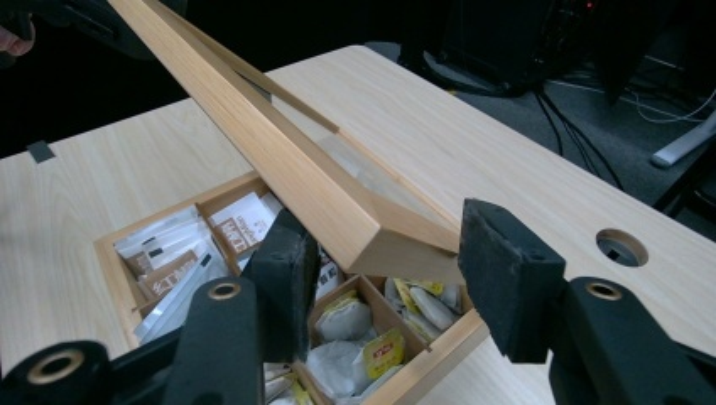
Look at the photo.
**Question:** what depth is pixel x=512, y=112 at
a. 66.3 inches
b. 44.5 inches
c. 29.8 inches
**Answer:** a

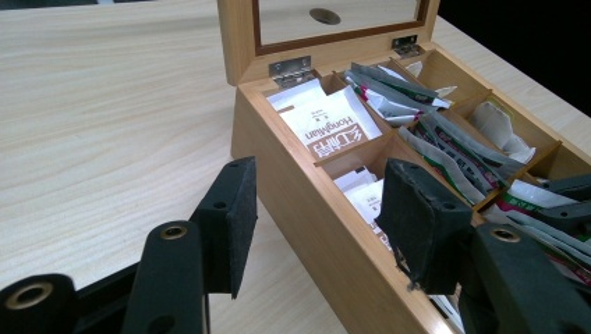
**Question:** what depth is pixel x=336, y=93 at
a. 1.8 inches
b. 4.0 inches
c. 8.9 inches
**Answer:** c

